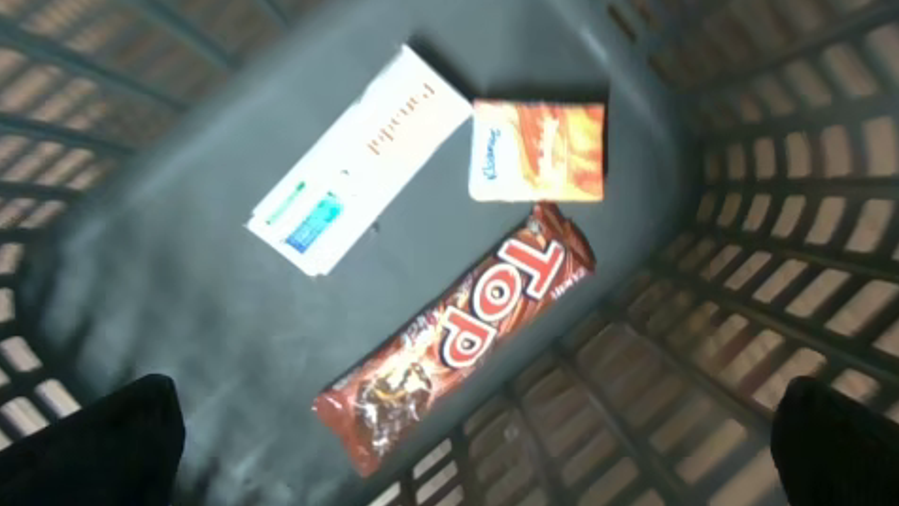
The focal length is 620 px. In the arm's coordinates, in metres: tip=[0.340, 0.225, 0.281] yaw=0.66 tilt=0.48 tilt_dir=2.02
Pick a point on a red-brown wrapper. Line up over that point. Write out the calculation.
Red-brown wrapper: pixel (374, 403)
Where the gripper would land: (422, 259)
Error right in the picture: about -0.026 m
Error up in the picture: about -0.078 m
Picture right, in the arm's axes = (cos(yaw), sin(yaw)) = (cos(0.66), sin(0.66)) = (0.790, 0.613)
Picture up, in the arm's axes = (-sin(yaw), cos(yaw)) = (-0.613, 0.790)
Move = error right * picture right + error up * picture up = -0.026 * (0.790, 0.613) + (-0.078) * (-0.613, 0.790) = (0.027, -0.078) m
Target = tip + move = (0.340, 0.225) + (0.027, -0.078) = (0.367, 0.147) m
Distance to move = sqrt(0.027^2 + (-0.078)^2) = 0.083 m
Lined up to begin with (within 0.02 m)? 0.083 >= 0.02, so no
